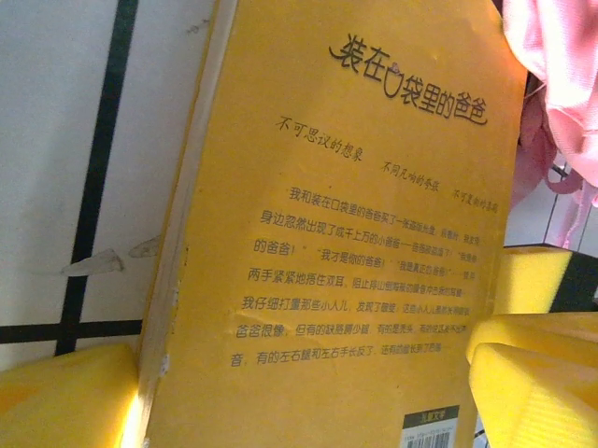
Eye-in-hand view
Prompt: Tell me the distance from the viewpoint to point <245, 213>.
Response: approximately 8.8 cm

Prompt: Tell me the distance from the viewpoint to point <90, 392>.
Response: approximately 7.5 cm

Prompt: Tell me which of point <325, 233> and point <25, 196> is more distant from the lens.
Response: point <325, 233>

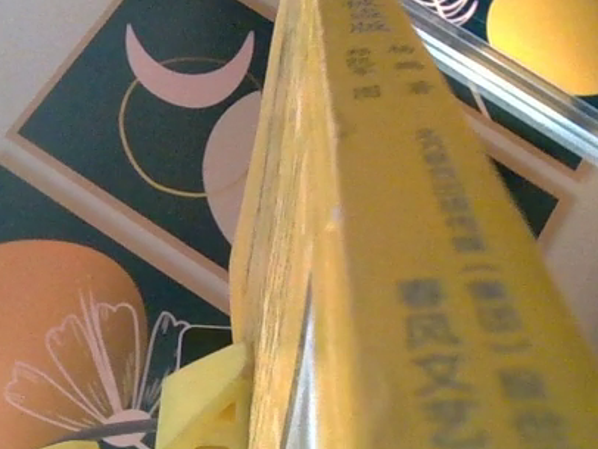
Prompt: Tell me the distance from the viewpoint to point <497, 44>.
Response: approximately 76.0 cm

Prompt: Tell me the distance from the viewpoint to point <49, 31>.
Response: approximately 73.1 cm

